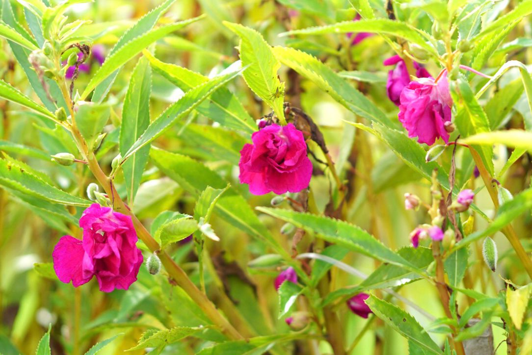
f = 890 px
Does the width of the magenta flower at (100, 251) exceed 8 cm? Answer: No
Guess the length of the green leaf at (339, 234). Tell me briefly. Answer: That's around 7.4 cm.
